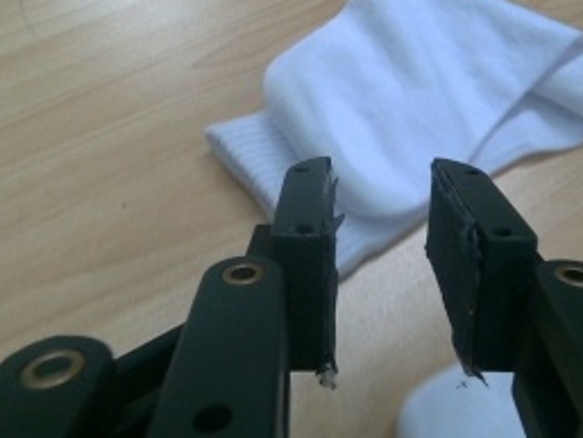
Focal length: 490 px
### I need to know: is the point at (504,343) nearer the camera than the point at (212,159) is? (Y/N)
Y

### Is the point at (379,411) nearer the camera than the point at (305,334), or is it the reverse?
The point at (305,334).

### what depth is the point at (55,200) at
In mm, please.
The depth is 180 mm.

